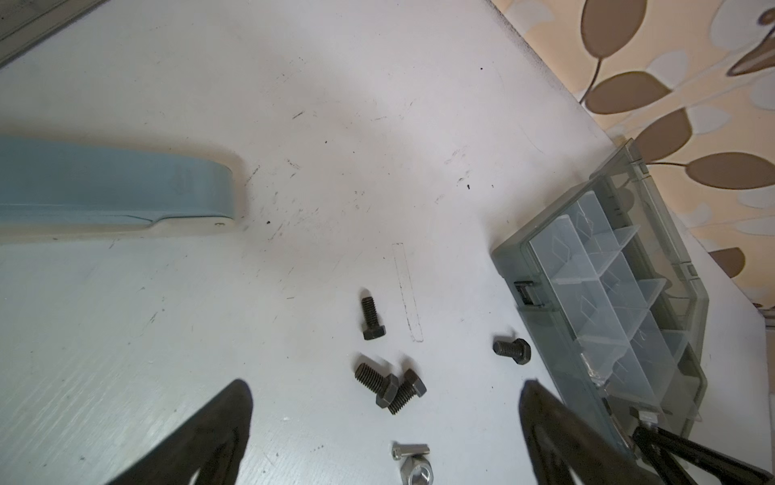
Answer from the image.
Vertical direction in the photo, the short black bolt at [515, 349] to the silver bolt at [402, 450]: down.
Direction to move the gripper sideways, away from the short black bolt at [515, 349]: left.
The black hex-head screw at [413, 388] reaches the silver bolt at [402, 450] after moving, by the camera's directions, 0.3 inches left, 2.0 inches down and 0.2 inches forward.
